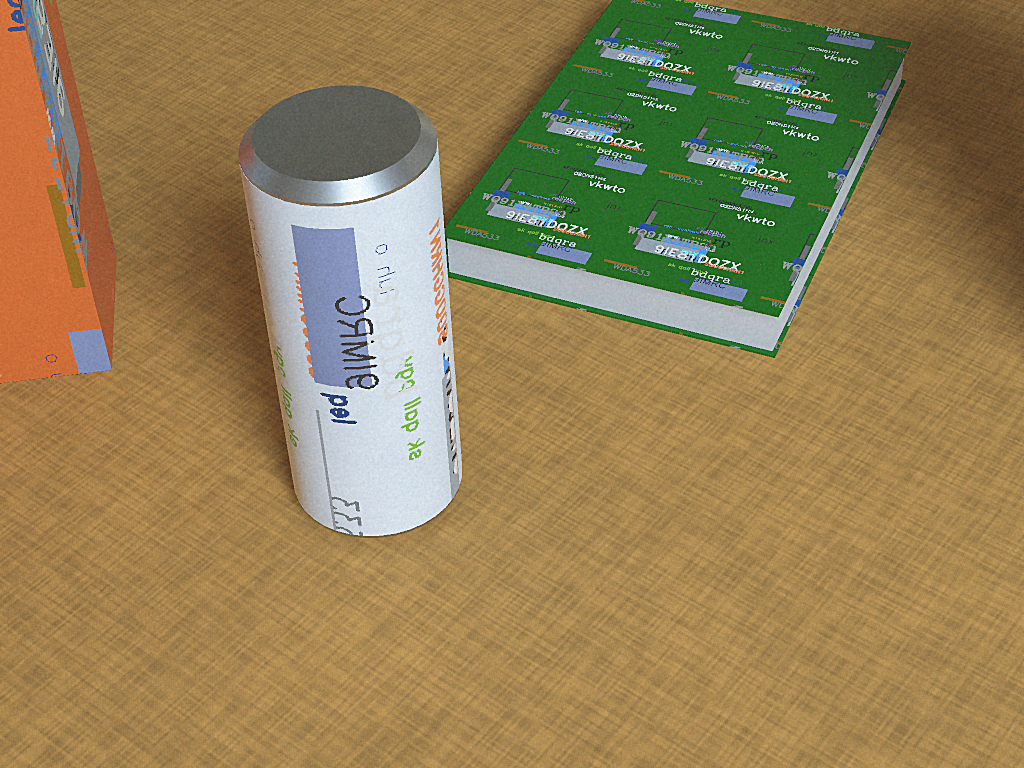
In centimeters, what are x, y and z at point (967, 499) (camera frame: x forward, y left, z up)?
(53.9, -14.1, -3.6)

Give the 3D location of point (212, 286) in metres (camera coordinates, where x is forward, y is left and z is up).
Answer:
(0.629, 0.108, 0.035)

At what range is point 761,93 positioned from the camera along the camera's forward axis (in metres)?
0.68

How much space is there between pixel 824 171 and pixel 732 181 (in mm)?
34

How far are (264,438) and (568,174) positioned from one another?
156mm

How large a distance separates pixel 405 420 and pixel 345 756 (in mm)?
96

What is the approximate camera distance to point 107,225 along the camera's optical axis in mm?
628

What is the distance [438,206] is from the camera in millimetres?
471

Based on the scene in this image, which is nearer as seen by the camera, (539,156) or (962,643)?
(962,643)

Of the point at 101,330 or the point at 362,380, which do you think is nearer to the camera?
the point at 362,380

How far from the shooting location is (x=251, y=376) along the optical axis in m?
0.59

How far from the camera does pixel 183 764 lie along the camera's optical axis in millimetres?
475

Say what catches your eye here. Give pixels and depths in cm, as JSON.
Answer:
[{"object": "book", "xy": [683, 170], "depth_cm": 63.9}]

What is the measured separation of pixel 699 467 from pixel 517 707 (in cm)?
10.9

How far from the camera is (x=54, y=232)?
555mm

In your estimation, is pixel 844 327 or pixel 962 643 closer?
pixel 962 643

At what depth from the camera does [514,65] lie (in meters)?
0.73

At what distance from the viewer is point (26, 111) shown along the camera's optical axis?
52.4cm
